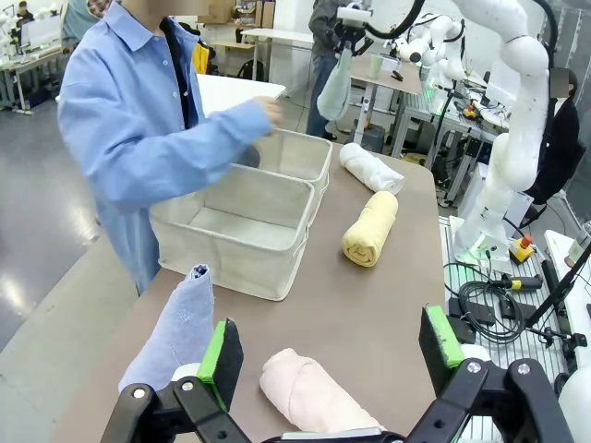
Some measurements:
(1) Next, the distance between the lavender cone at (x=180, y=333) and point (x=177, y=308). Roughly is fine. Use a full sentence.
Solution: The Euclidean distance from the lavender cone at (x=180, y=333) to point (x=177, y=308) measures 38 mm.
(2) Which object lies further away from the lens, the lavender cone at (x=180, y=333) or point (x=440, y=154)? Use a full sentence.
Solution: Between the lavender cone at (x=180, y=333) and point (x=440, y=154), the object deeper in the scene is point (x=440, y=154).
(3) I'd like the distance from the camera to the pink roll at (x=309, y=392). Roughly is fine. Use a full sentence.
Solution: From where the picture was taken, the pink roll at (x=309, y=392) is about 427 mm away.
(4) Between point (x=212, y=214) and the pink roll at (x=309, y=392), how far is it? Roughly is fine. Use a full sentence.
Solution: Measured in 3D, the distance from the pink roll at (x=309, y=392) to point (x=212, y=214) is 494 mm.
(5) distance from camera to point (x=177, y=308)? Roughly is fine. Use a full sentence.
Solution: The image puts point (x=177, y=308) at a depth of 406 mm.
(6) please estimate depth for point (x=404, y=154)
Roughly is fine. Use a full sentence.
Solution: Seen from the camera, point (x=404, y=154) lies at a depth of 3045 mm.
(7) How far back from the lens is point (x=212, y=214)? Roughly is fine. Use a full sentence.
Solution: The distance between the lens and point (x=212, y=214) is 787 mm.
